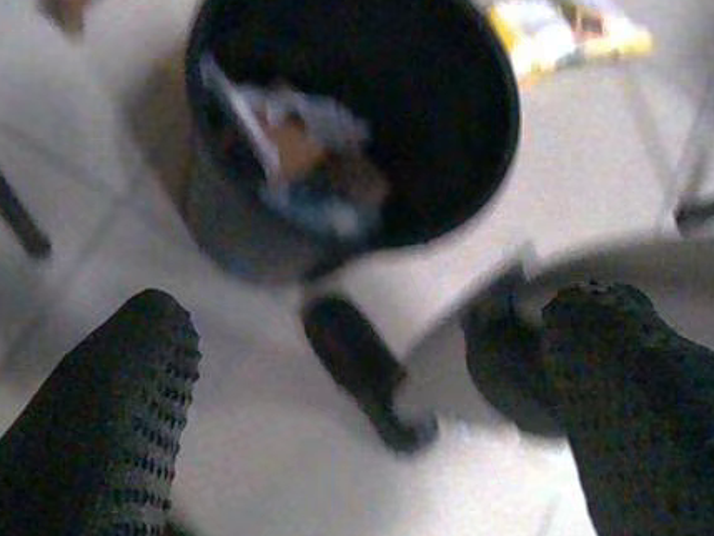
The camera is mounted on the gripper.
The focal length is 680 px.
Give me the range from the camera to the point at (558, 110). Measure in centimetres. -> 84 centimetres
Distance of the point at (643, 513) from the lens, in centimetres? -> 8 centimetres
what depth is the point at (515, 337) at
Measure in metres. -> 0.36 metres
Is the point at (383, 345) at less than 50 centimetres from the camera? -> No
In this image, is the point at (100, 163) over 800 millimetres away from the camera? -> No
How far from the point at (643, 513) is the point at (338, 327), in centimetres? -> 59 centimetres
